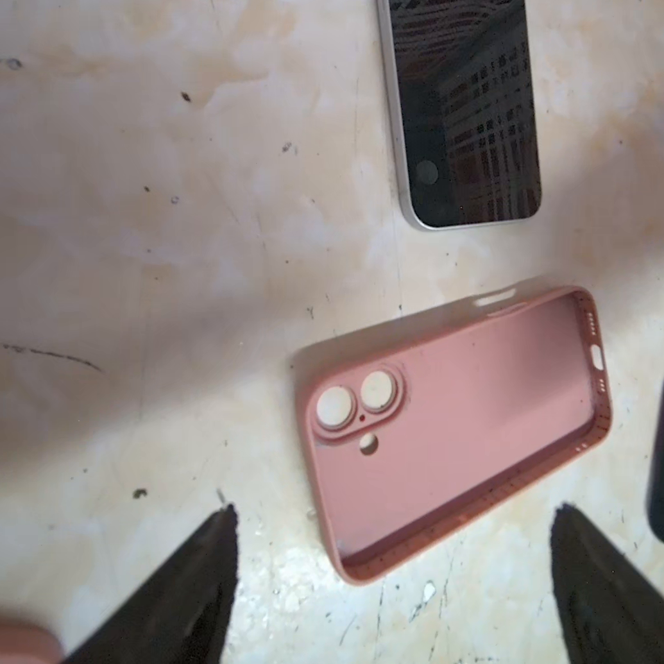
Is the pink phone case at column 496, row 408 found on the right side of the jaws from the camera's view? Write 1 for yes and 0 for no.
1
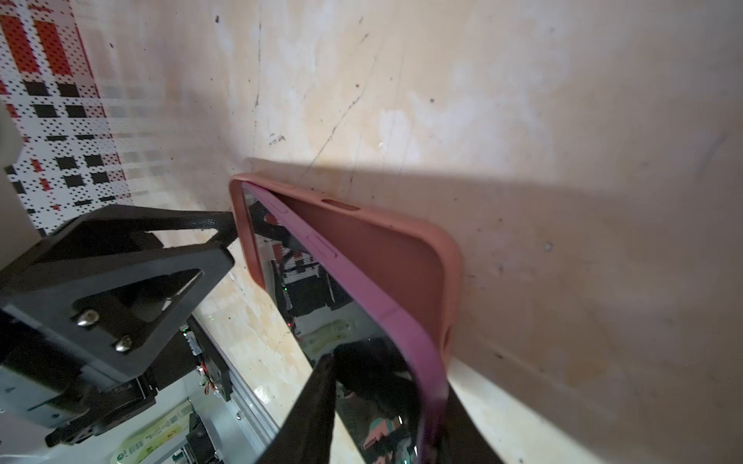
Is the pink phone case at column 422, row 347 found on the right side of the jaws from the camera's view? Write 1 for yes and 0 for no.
1
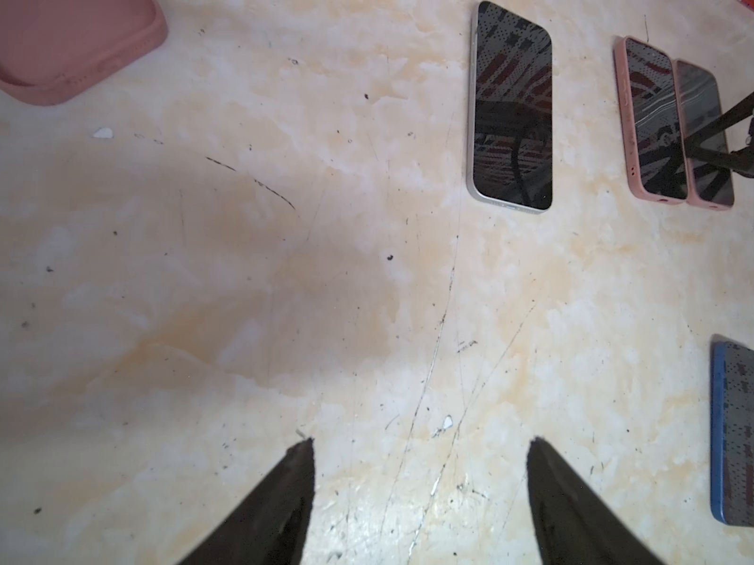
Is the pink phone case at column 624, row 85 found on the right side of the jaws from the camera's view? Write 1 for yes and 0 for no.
1
